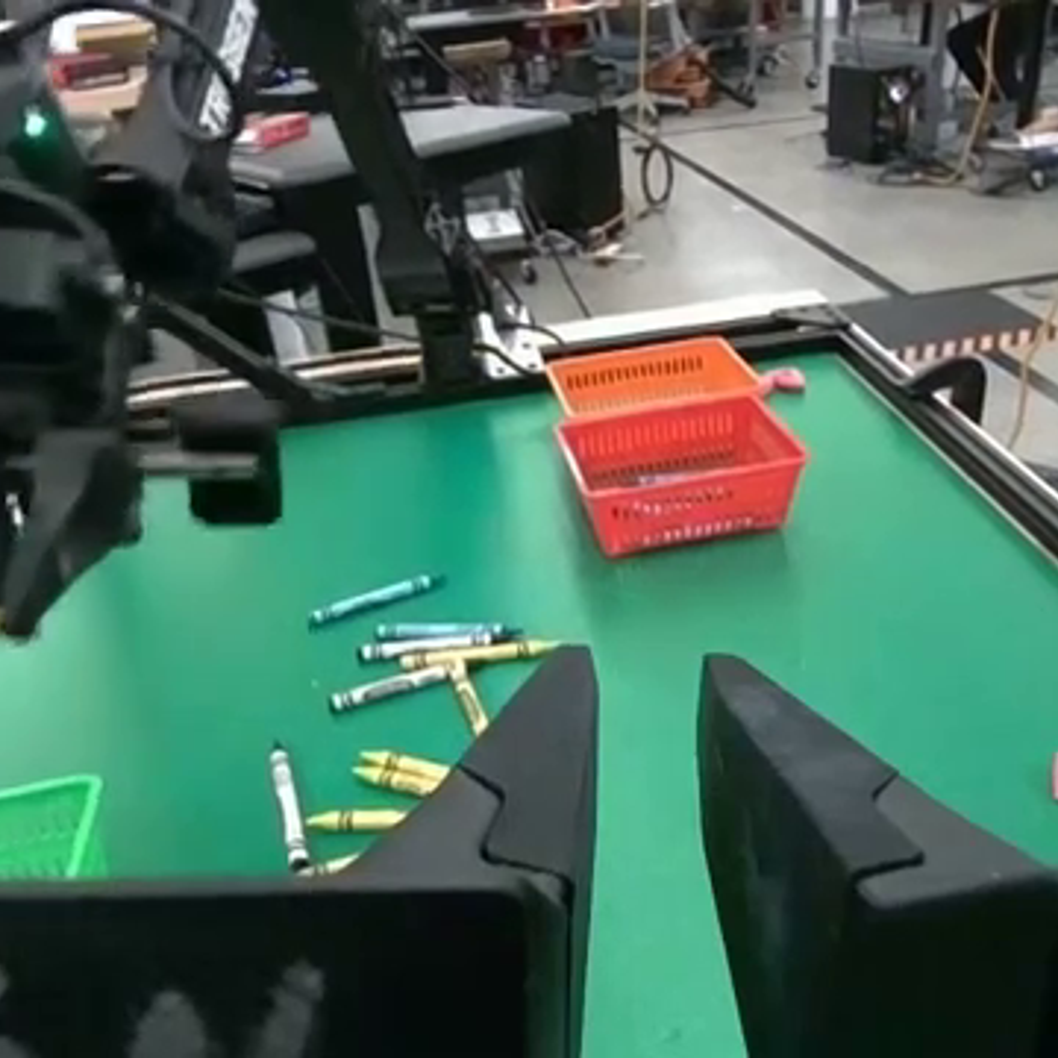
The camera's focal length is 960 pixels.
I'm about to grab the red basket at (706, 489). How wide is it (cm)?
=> Something like 16.5cm.
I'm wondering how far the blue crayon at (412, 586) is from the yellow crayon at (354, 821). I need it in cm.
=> approx 19.5cm
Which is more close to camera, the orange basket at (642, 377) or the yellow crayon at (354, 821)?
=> Pretty sure it's the yellow crayon.
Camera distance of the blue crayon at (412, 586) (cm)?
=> It's about 62.5cm away.
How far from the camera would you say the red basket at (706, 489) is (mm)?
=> It's roughly 624mm from the lens.
